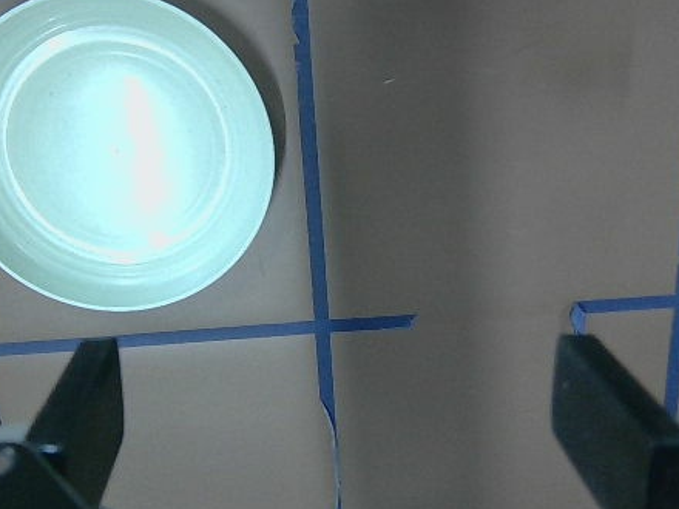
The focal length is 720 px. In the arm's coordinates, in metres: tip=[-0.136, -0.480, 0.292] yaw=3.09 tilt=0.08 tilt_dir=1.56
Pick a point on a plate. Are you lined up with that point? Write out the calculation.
Plate: pixel (108, 150)
Where the gripper would land: (311, 107)
Error right in the picture ≈ -0.125 m
Error up in the picture ≈ -0.023 m
Picture right, in the arm's axes = (cos(yaw), sin(yaw)) = (cos(3.09), sin(3.09)) = (-0.999, 0.052)
Picture up, in the arm's axes = (-sin(yaw), cos(yaw)) = (-0.052, -0.999)
Move = error right · picture right + error up · picture up = -0.125 · (-0.999, 0.052) + (-0.023) · (-0.052, -0.999) = (0.126, 0.016) m
Target = tip + move = (-0.136, -0.480) + (0.126, 0.016) = (-0.010, -0.464) m
Length of the move = √(0.126² + 0.016²) = 0.127 m
Lined up (within 0.02 m)? 0.127 ≥ 0.02, so no
